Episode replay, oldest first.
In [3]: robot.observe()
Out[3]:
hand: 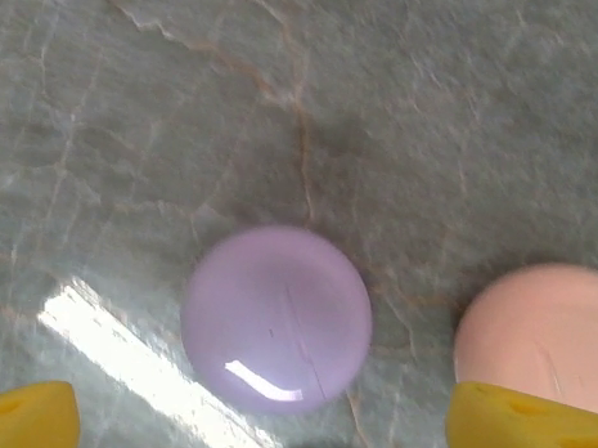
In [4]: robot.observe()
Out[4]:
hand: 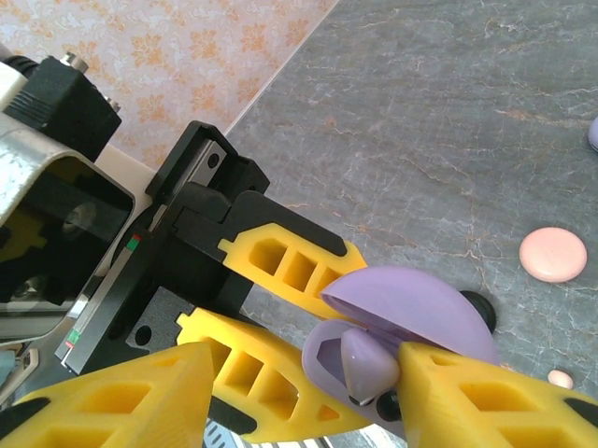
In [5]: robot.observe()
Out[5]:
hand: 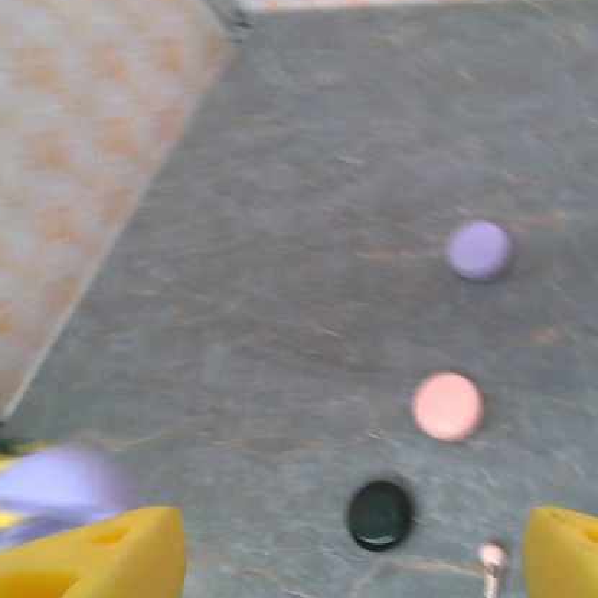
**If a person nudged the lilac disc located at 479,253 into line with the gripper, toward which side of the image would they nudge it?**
left

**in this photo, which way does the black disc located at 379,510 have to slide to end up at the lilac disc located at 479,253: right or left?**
right

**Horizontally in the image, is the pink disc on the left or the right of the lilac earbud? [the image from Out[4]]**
right

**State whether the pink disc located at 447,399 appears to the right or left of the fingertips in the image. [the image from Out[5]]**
right

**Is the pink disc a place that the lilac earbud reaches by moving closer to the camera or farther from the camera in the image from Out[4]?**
farther

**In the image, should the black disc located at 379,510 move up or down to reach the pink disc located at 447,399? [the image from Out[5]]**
up

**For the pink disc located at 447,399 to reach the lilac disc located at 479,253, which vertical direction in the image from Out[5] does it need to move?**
up

